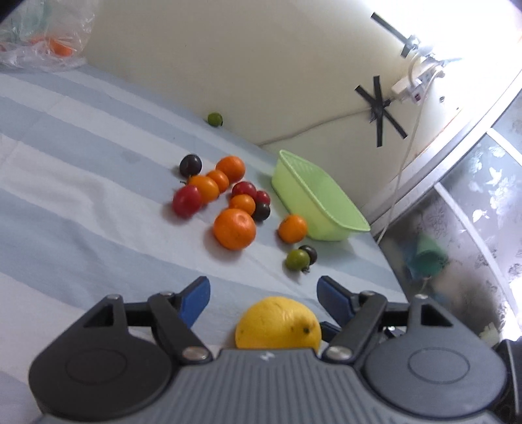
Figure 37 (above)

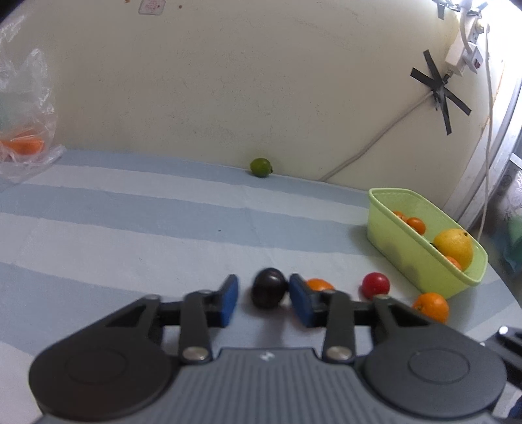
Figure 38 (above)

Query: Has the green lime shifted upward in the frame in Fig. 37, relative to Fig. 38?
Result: no
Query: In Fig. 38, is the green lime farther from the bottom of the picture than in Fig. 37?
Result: yes
